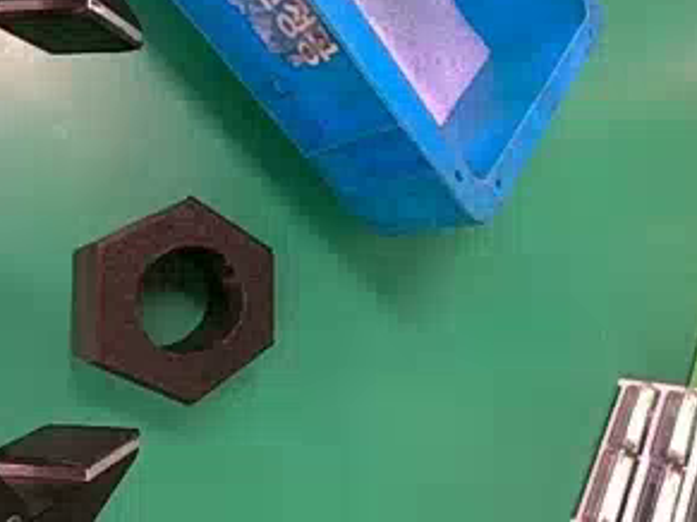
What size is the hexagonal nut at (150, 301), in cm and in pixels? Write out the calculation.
Actual size ≈ 8.9 cm
Opposite edges: (75, 301), (271, 301)
Apparent size = 271 - 75 = 196 px
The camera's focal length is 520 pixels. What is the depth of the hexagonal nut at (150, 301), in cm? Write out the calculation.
Distance = focal length · actual size / apparent size = 520 · 8.9 / 196 = 23.6 cm
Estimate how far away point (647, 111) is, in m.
0.681
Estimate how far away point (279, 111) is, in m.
0.316
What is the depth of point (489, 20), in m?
0.436
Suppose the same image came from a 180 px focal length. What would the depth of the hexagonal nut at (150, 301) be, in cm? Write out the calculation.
Distance = focal length · actual size / apparent size = 180 · 8.9 / 196 = 8.2 cm
